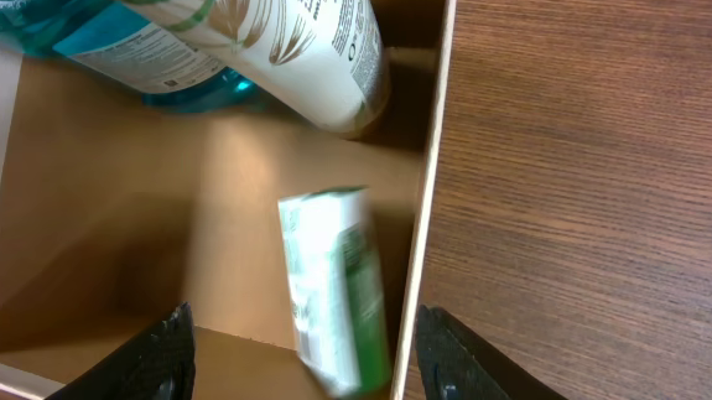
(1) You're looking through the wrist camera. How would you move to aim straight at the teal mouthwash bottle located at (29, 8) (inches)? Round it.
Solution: Left by 4 inches, up by 3 inches.
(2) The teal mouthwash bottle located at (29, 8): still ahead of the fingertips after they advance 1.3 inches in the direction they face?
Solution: Yep.
